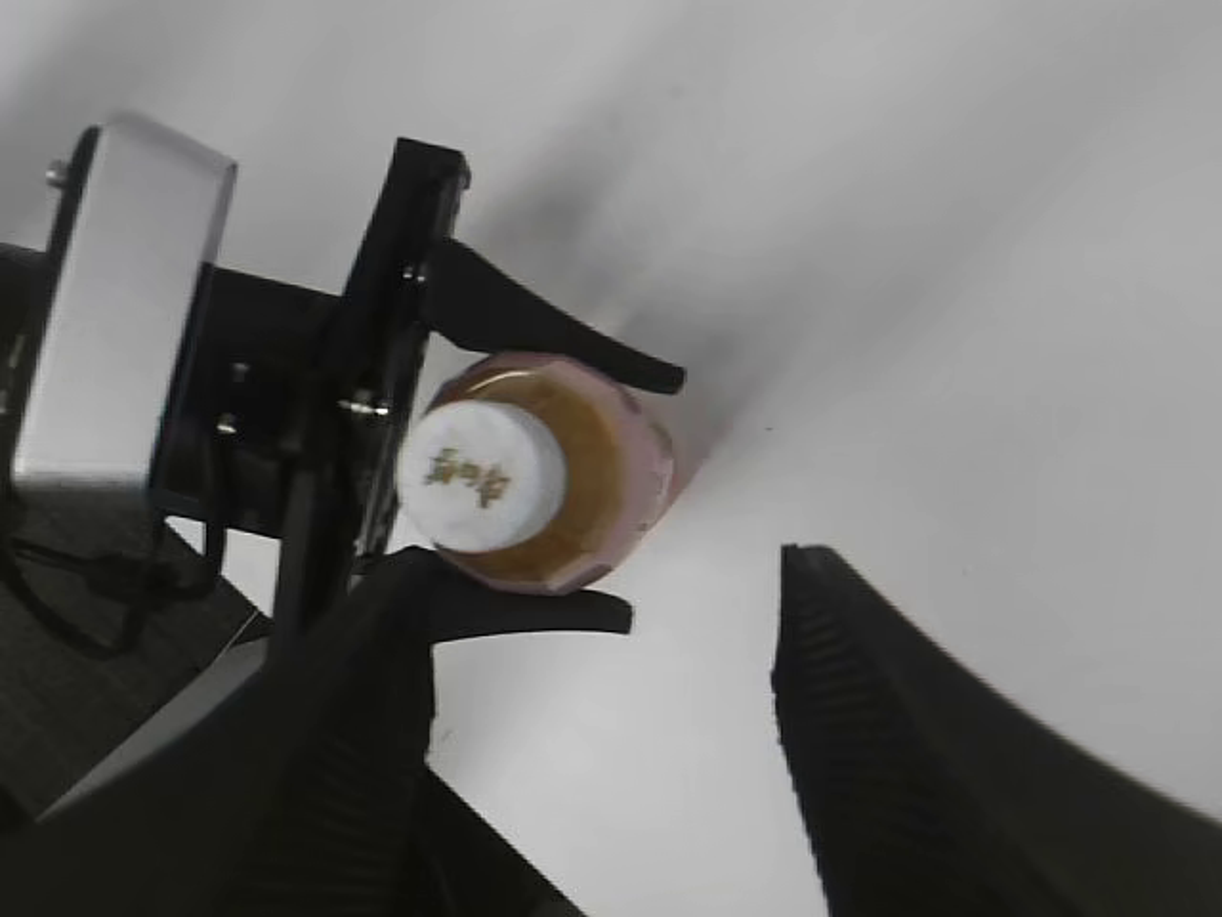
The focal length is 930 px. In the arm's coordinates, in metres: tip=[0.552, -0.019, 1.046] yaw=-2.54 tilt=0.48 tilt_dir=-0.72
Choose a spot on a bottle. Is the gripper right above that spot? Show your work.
Bottle: at (537, 472)
Going straight down, the gripper lands at: (680, 510)
Gap right in the picture ≈ -0.019 m
Gap up in the picture ≈ 0.018 m
Picture right, in the arm's axes = (cos(yaw), sin(yaw)) = (cos(-2.54), sin(-2.54)) = (-0.824, -0.566)
Picture up, in the arm's axes = (-sin(yaw), cos(yaw)) = (0.566, -0.824)
Move = gap right × picture right + gap up × picture up = -0.019 × (-0.824, -0.566) + 0.018 × (0.566, -0.824) = (0.026, -0.004) m
New position = tip + move = (0.552, -0.019) + (0.026, -0.004) = (0.578, -0.023) m
Length of the move = √(0.026² + (-0.004)²) = 0.026 m
Lined up (within 0.02 m)? 0.026 ≥ 0.02, so no
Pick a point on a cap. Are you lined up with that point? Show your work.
Cap: at (482, 472)
Going straight down, the gripper lands at: (680, 510)
Gap right in the picture ≈ -0.029 m
Gap up in the picture ≈ 0.019 m
Picture right, in the arm's axes = (cos(yaw), sin(yaw)) = (cos(-2.54), sin(-2.54)) = (-0.824, -0.566)
Picture up, in the arm's axes = (-sin(yaw), cos(yaw)) = (0.566, -0.824)
Move = gap right × picture right + gap up × picture up = -0.029 × (-0.824, -0.566) + 0.019 × (0.566, -0.824) = (0.035, 0.001) m
New position = tip + move = (0.552, -0.019) + (0.035, 0.001) = (0.587, -0.018) m
Length of the move = √(0.035² + 0.001²) = 0.035 m
Lined up (within 0.02 m)? 0.035 ≥ 0.02, so no
